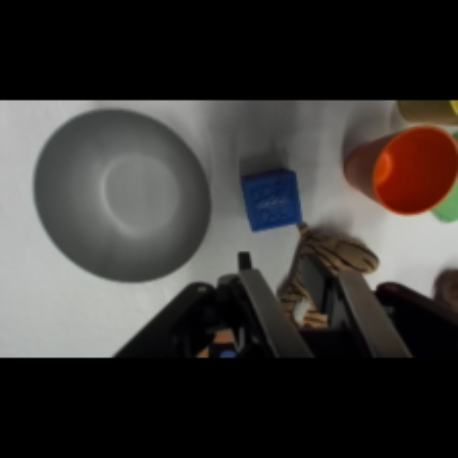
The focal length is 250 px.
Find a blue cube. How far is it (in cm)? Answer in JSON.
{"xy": [270, 199], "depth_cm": 26.4}
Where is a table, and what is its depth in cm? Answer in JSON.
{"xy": [41, 297], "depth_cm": 35.1}
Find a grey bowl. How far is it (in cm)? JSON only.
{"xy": [121, 195], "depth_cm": 30.9}
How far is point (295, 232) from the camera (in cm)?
32.8
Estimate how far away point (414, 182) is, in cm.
27.1
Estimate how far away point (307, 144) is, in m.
0.297
